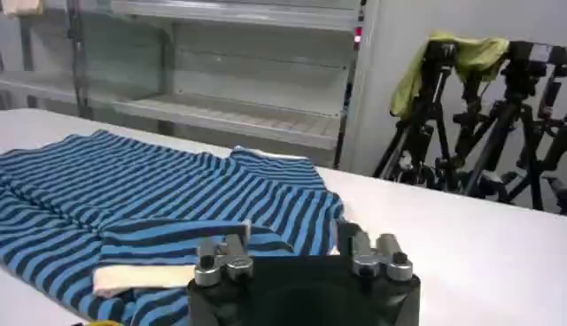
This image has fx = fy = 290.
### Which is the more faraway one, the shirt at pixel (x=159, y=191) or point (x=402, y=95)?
point (x=402, y=95)

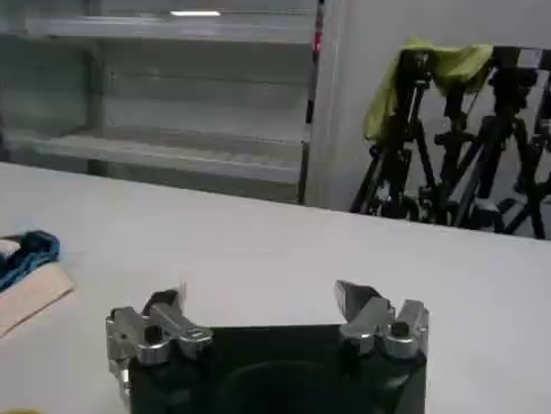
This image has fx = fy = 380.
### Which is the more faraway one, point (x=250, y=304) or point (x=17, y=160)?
point (x=17, y=160)

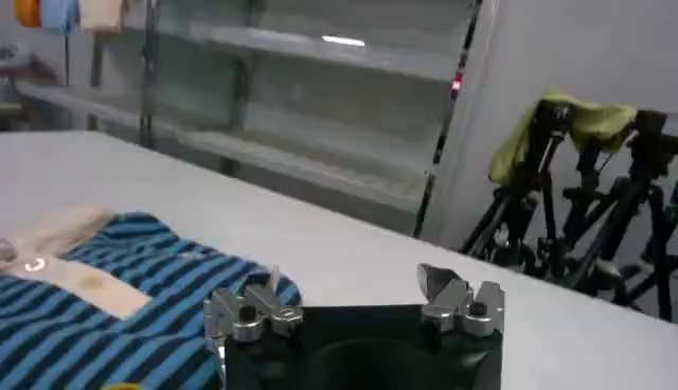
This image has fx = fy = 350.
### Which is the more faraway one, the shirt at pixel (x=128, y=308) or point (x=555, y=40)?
point (x=555, y=40)

